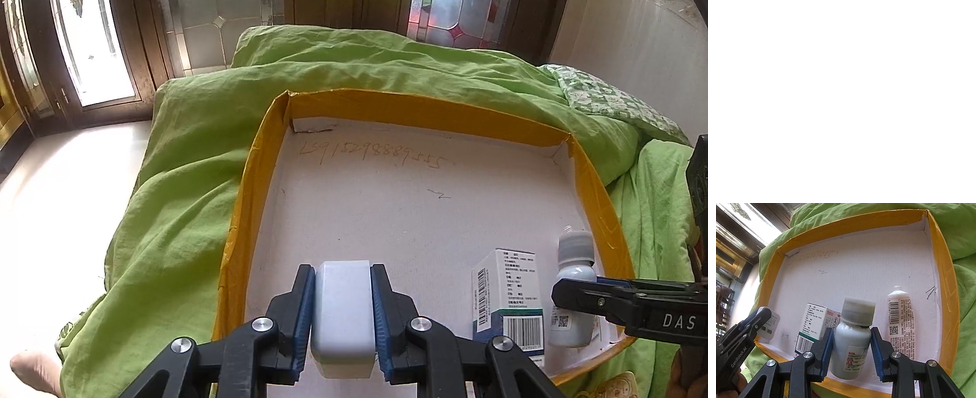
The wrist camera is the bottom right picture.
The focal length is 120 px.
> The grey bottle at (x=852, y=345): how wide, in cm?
It's about 3.1 centimeters across.
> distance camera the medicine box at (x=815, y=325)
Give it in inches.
I'd estimate 5.4 inches.
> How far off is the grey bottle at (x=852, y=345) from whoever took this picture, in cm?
9.7 centimeters from the camera.
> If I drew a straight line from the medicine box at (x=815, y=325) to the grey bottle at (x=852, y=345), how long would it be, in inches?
Estimated: 2.3 inches.
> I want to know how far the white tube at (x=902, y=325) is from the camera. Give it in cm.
The depth is 11.9 centimeters.
